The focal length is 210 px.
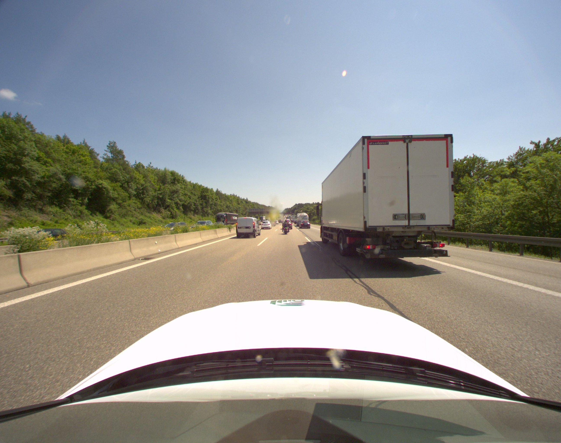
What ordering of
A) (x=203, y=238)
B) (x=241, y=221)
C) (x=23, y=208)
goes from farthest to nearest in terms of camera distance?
(x=23, y=208) > (x=241, y=221) > (x=203, y=238)

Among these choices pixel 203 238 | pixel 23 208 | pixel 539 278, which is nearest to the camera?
pixel 539 278

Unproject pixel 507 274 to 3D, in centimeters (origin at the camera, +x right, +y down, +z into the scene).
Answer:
(593, 141, 558)

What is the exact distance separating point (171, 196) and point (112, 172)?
21777 millimetres

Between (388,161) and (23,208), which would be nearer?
(388,161)

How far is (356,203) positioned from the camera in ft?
22.0

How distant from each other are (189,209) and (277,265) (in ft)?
240

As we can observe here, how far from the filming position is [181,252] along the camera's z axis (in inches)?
420

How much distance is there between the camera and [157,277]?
583cm

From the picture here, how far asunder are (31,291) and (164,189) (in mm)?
61809

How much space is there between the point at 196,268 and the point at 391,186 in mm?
6375

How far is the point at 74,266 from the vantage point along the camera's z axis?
6.28 m

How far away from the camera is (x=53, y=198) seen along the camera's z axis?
3332 cm

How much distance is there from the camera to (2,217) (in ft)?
83.3

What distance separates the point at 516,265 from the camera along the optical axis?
6.68 meters

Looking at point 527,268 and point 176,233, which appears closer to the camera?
point 527,268

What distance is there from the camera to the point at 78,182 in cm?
3476

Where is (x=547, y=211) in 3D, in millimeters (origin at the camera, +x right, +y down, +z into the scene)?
(19304, -650, 15390)

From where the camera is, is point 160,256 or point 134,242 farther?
point 160,256

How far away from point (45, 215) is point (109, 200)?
10532 millimetres

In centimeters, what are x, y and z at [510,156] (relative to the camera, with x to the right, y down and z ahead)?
(4059, -1125, 3768)

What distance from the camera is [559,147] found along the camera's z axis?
29.8m

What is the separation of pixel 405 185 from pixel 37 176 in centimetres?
4497
